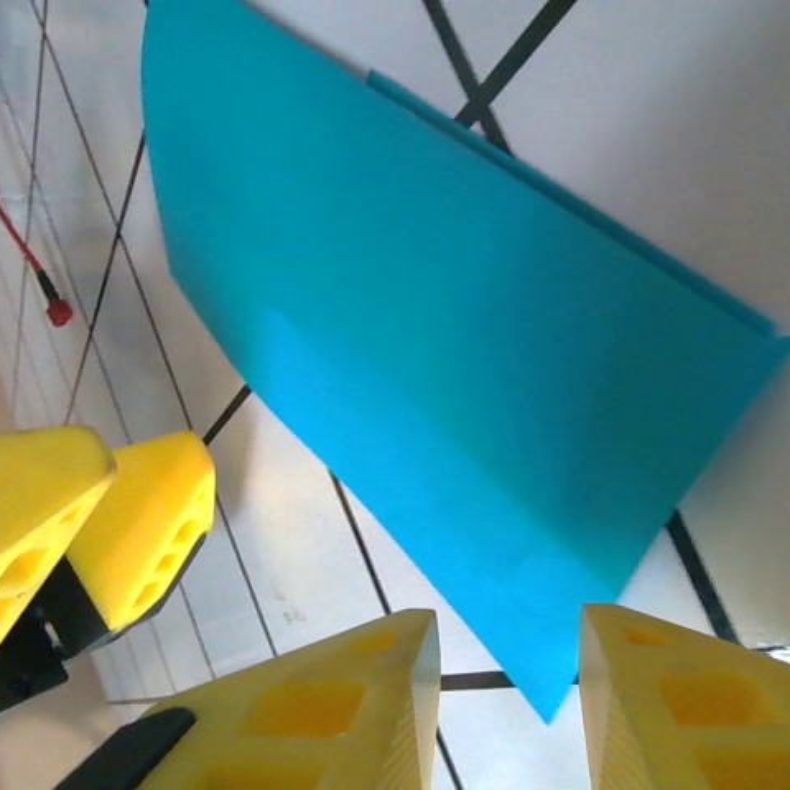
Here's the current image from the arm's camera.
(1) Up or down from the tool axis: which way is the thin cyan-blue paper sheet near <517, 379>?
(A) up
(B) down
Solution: A
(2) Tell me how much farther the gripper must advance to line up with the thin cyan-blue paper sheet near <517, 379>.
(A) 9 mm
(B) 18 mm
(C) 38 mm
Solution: C
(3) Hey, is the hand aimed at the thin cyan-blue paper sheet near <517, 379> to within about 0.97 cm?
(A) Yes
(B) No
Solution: B
